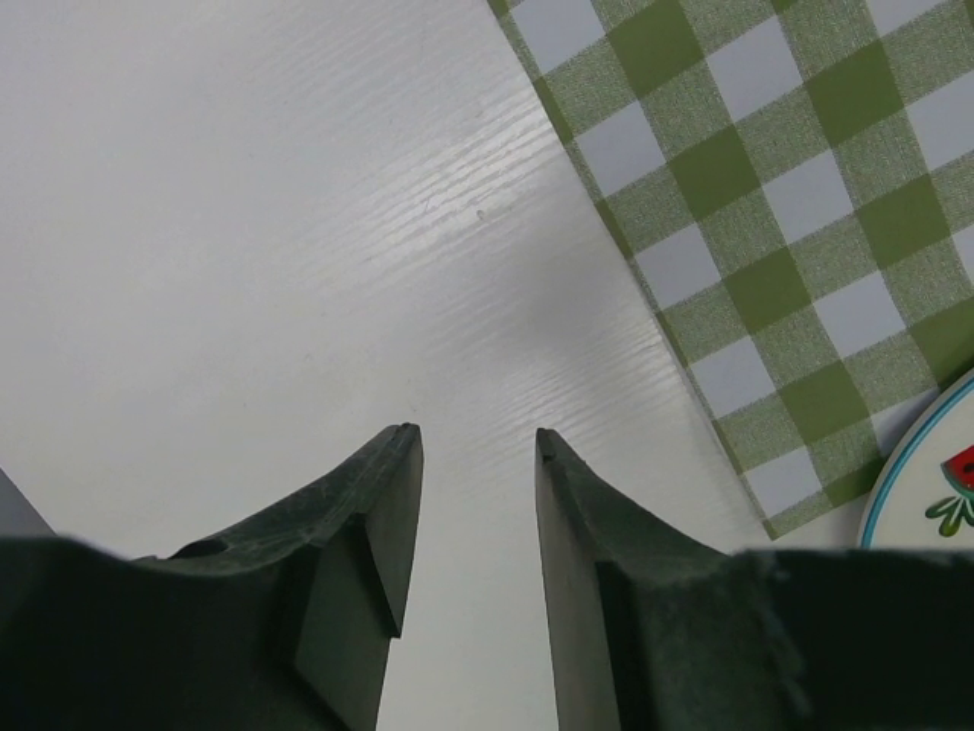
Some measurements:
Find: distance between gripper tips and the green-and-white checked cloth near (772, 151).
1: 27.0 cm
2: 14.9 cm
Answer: 2
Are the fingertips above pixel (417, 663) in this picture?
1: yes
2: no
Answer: 1
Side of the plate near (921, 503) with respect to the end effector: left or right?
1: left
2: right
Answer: 2
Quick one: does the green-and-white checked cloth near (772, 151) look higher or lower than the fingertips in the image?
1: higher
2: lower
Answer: 1
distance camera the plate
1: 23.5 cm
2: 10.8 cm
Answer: 1
